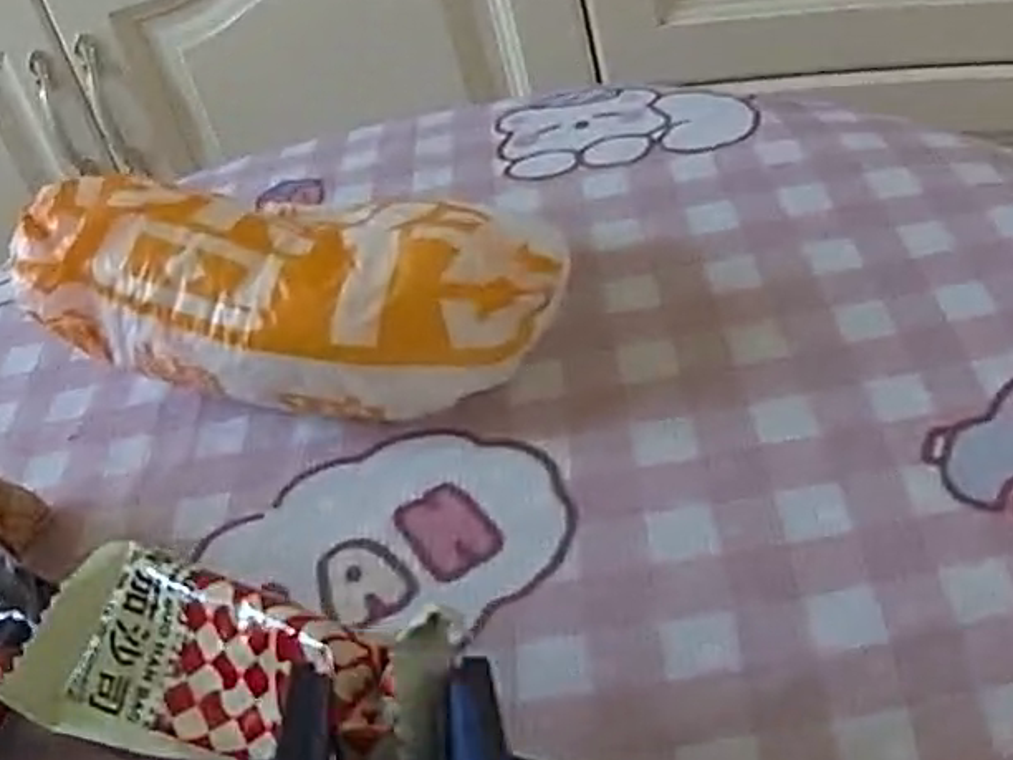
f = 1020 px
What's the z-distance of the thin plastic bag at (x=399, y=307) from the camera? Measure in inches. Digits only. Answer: 7.7
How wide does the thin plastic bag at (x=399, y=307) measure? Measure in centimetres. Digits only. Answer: 4.4
